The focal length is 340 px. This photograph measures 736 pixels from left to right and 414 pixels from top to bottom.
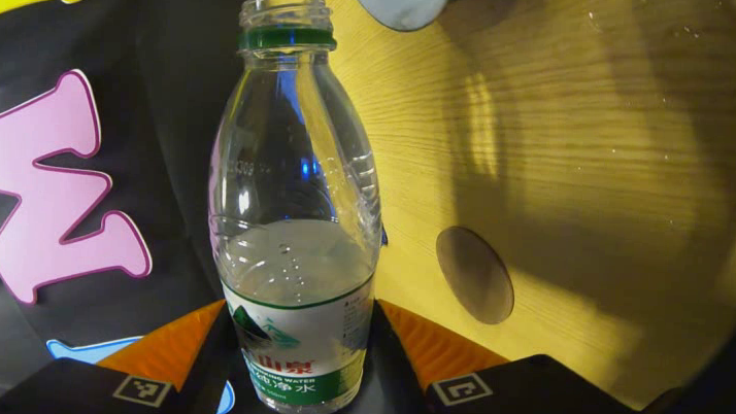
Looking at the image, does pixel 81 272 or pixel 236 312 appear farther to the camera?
pixel 81 272

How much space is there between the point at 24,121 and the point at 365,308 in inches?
20.81

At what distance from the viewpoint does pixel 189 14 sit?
38.0cm

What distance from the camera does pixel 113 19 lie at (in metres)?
0.313

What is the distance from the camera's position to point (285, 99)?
0.285 feet

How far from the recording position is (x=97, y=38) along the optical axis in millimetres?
307

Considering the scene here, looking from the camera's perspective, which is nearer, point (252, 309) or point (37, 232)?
point (252, 309)

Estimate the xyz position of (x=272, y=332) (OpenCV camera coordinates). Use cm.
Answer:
(-3.1, 5.1, 10.6)

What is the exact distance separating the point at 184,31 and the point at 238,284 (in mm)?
489

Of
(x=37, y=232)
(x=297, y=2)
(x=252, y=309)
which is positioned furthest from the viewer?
(x=37, y=232)

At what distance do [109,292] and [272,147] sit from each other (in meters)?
0.473

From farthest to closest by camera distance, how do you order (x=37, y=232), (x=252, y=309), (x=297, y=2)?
(x=37, y=232) → (x=252, y=309) → (x=297, y=2)

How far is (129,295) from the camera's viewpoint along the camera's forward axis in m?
0.381

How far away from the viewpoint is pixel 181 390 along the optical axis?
70 millimetres

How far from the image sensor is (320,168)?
0.306 feet

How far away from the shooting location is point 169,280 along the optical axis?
0.410 meters

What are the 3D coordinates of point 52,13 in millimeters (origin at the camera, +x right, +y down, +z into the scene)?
(-478, -320, 244)

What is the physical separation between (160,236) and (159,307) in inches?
5.05

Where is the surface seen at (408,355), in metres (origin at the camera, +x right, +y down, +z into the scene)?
(0.016, 0.058, 0.104)

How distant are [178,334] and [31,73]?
1.686 ft

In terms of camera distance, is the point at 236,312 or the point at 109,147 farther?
the point at 109,147

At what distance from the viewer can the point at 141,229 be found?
0.383 metres

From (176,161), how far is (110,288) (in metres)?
0.245
